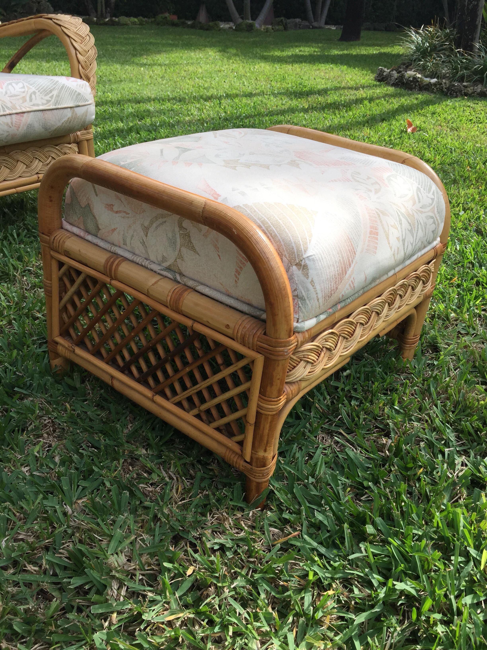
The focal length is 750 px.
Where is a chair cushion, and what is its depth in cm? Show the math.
Location: (287, 204)
Endpoints: (66, 204), (440, 227)
Size in the image = √((440 - 66)² + (227 - 204)²) = 375 px
Real size ≈ 66.8 cm
Depth = focal length · real size / size in the image = 750 · 66.8 / 375 = 133.6 cm
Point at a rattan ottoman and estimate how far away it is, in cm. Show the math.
Location: (237, 271)
Endpoints: (49, 304), (445, 236)
Size in the image = √((445 - 49)² + (304 - 236)²) = 402 px
Real size ≈ 72.2 cm
Depth = focal length · real size / size in the image = 750 · 72.2 / 402 = 134.7 cm
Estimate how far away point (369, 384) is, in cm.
167.1
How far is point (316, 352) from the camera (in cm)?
125.0
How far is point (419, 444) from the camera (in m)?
1.513
